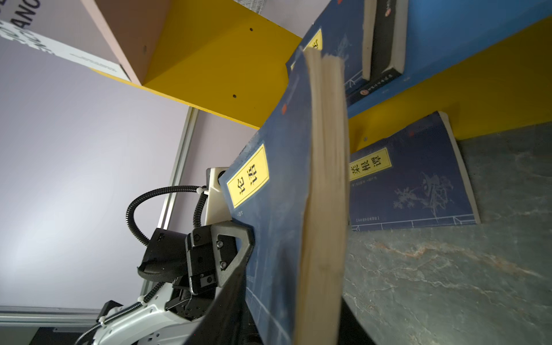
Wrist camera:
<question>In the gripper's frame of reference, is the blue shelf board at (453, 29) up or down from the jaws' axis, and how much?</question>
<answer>Up 10.7cm</answer>
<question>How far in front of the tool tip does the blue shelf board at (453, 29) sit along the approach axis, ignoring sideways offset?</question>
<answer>10.3cm</answer>
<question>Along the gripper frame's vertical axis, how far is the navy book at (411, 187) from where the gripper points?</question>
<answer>Down 6.0cm</answer>
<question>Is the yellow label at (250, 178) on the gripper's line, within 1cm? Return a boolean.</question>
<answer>False</answer>
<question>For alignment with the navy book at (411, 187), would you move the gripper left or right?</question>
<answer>Right</answer>
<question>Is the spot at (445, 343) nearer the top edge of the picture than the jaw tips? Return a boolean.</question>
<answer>False</answer>
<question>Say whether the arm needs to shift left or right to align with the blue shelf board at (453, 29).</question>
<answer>Right</answer>
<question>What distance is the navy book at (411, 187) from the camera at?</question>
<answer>27.2cm</answer>
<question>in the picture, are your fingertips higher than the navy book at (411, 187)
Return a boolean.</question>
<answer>False</answer>
